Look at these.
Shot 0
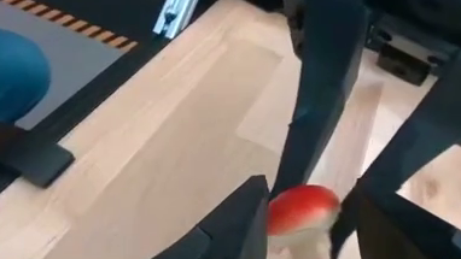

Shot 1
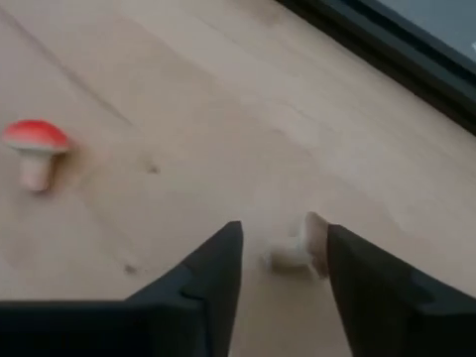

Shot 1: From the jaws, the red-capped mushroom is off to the left as seen in the photo.
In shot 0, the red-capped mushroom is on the right.
